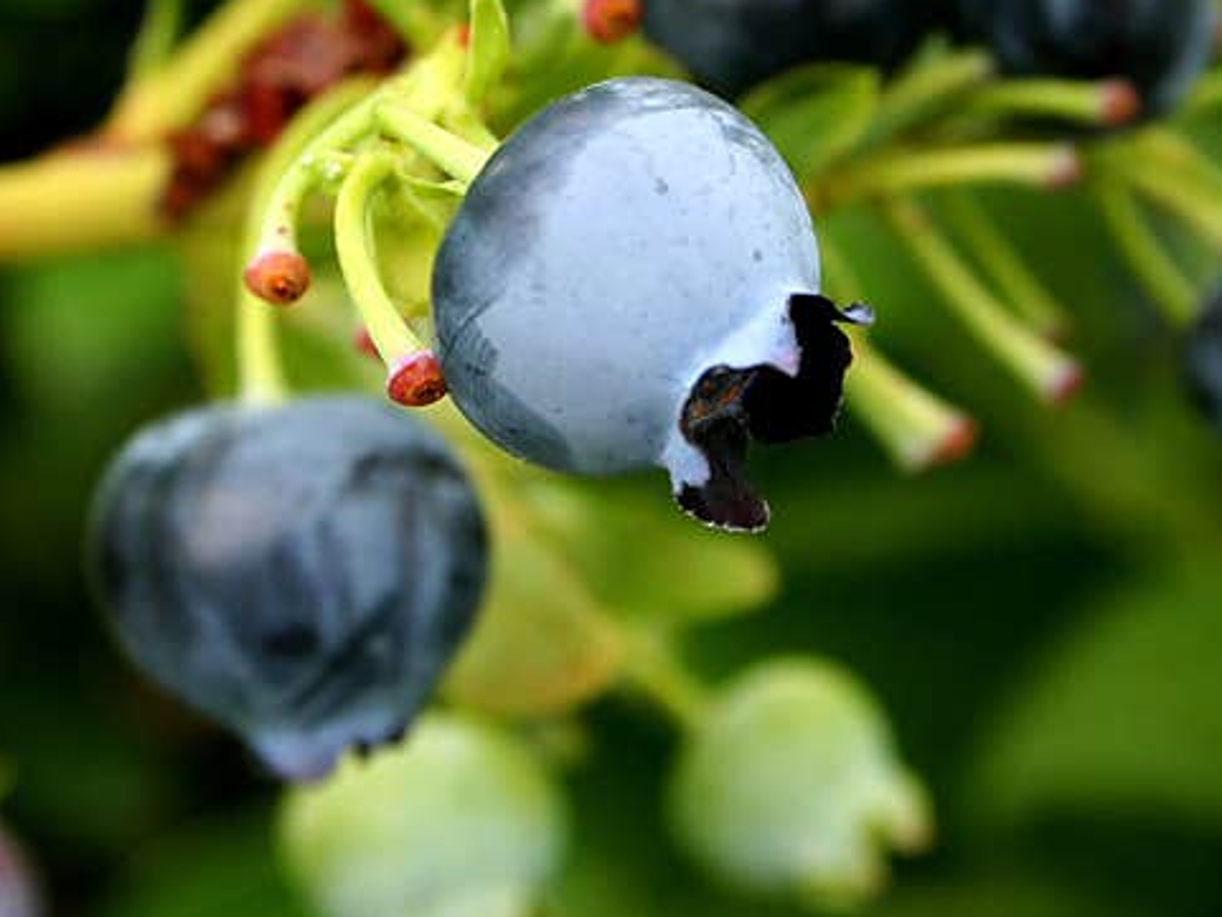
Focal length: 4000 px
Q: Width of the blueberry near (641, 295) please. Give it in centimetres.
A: 1.3
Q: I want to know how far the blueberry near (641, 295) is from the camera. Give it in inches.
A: 4.6
